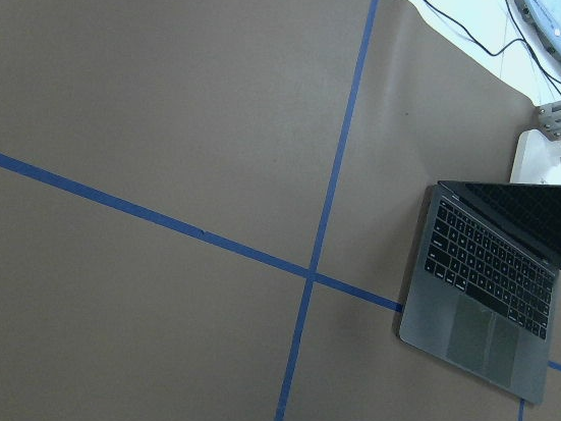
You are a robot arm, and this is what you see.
Identify whichever of the spot at pixel (274, 224) and the spot at pixel (9, 186) lies farther from the camera. Answer: spot at pixel (274, 224)
Give an estimate of the distance between the spot at pixel (501, 21) and the spot at pixel (418, 320). Use inches. Answer: 27.9
closer one? the spot at pixel (560, 393) / the spot at pixel (501, 21) Answer: spot at pixel (560, 393)
Is the separation between the spot at pixel (418, 320) and the camera under 39 in? Answer: Yes
Report the depth value at the spot at pixel (190, 214). Use inches. Answer: 17.8
From the camera, how far is the spot at pixel (355, 209), in inches? Answer: 22.0
